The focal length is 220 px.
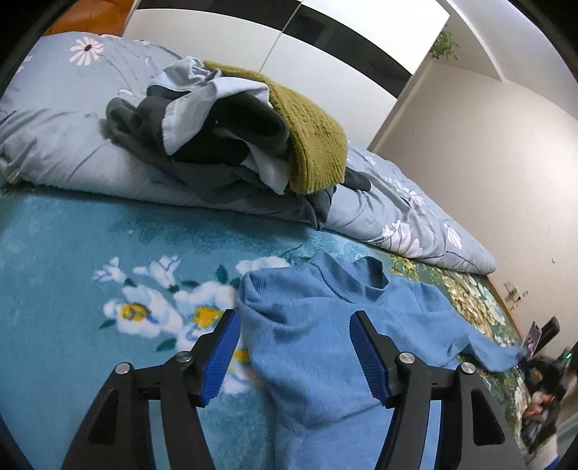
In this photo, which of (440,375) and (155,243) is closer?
(440,375)

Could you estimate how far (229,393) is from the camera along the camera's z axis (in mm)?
138

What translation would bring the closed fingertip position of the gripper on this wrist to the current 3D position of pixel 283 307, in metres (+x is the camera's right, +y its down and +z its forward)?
(-0.008, 0.013, 0.067)

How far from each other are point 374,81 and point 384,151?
73.69 inches

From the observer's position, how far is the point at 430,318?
0.279 m

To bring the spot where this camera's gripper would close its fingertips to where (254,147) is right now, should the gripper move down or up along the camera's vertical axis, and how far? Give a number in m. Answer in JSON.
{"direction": "up", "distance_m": 0.146}

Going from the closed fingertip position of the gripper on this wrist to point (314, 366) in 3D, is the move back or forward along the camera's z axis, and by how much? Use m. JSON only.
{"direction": "forward", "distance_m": 0.051}

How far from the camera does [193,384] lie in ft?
0.206

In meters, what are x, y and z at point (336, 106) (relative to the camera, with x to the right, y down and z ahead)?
(0.328, -1.091, 1.350)

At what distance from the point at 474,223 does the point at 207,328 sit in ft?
7.964

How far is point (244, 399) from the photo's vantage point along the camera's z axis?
139mm

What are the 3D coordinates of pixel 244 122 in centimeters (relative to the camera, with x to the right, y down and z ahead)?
(-4.3, -12.0, 17.4)

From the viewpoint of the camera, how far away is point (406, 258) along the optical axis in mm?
430

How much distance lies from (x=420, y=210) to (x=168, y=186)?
0.586 m

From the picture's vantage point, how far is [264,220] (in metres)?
0.306

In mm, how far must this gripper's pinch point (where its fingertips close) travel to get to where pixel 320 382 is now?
85

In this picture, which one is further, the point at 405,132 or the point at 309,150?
the point at 405,132

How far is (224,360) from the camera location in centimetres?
8.9

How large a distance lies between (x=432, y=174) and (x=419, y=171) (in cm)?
21.7

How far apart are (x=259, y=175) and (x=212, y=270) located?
11.9cm

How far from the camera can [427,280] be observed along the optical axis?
0.407m

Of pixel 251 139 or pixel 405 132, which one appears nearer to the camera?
pixel 251 139

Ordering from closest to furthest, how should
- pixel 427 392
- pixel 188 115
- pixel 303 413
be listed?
pixel 427 392, pixel 303 413, pixel 188 115

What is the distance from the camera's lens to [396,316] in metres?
0.267

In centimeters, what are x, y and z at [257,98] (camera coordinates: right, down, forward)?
(-3.1, -14.3, 16.5)

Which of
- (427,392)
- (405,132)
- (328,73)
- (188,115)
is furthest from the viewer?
(405,132)

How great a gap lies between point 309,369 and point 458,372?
139 mm
